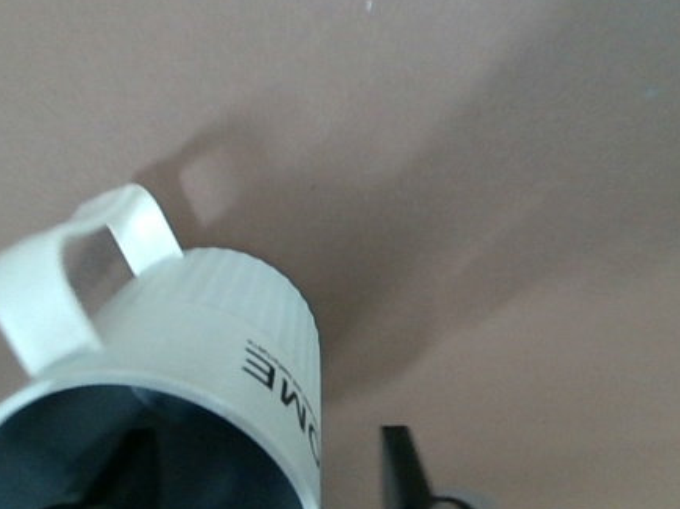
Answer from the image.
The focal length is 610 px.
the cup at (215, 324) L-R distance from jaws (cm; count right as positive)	-1.2
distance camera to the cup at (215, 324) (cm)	14.7
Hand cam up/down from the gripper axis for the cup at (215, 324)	up
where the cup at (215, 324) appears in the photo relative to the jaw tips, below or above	above
